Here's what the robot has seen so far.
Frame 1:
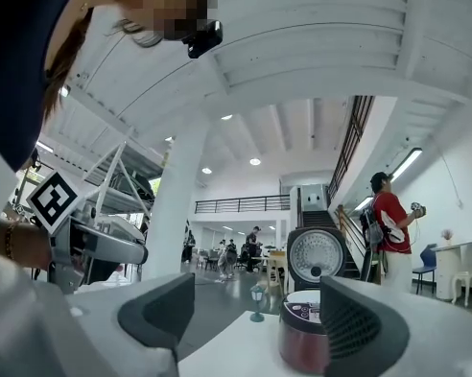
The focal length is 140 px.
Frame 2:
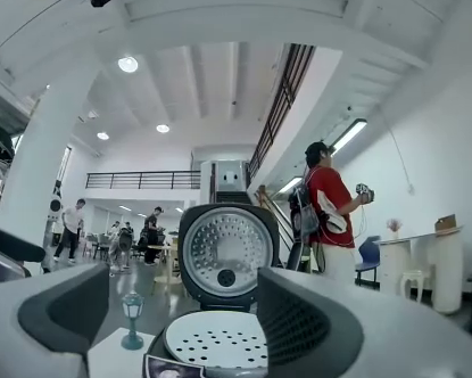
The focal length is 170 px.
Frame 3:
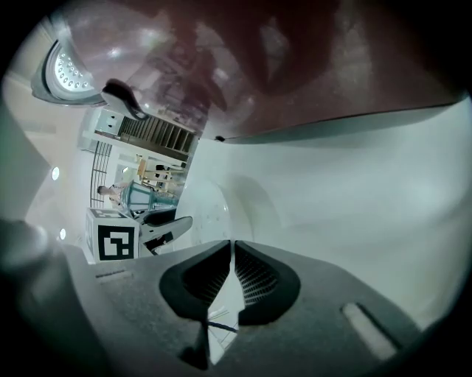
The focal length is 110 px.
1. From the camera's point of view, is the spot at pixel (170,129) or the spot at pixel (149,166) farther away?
The spot at pixel (170,129).
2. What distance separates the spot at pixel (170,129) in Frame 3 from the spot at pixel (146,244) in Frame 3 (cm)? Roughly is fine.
283 cm.
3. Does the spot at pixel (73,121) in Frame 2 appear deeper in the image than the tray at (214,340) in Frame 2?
Yes.
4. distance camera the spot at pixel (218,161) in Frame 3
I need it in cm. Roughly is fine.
24 cm.
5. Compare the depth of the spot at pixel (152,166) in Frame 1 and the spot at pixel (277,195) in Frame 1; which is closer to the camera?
The spot at pixel (152,166) in Frame 1.
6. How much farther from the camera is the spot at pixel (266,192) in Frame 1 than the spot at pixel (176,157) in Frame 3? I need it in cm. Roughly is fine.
467 cm.
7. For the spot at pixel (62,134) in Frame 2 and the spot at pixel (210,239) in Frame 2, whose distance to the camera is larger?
The spot at pixel (62,134) in Frame 2.
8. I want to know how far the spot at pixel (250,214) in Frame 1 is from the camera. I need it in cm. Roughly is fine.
637 cm.
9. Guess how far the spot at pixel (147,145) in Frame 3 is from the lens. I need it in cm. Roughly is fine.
159 cm.
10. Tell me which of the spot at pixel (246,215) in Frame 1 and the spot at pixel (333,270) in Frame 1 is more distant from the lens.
The spot at pixel (246,215) in Frame 1.
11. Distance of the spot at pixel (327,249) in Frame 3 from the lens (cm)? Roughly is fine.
7 cm.
